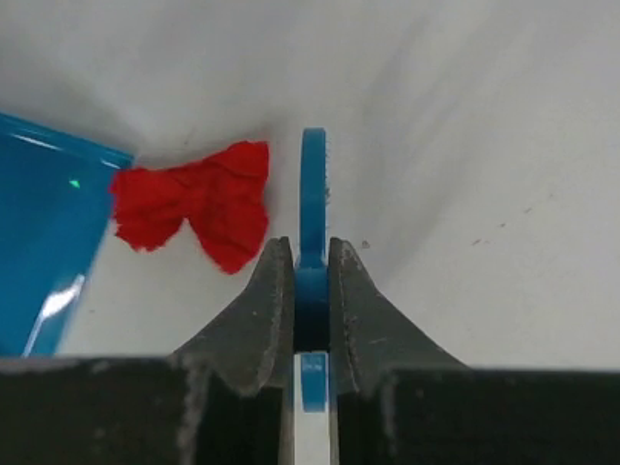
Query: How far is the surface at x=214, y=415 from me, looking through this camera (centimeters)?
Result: roughly 3.9 centimeters
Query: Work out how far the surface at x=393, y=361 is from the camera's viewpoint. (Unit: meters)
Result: roughly 0.078 meters
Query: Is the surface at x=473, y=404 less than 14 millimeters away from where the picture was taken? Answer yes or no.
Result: no
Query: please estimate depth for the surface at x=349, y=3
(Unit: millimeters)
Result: roughly 310 millimeters
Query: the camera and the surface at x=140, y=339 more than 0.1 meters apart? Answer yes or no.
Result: yes
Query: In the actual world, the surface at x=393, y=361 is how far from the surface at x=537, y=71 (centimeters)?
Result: roughly 27.5 centimeters
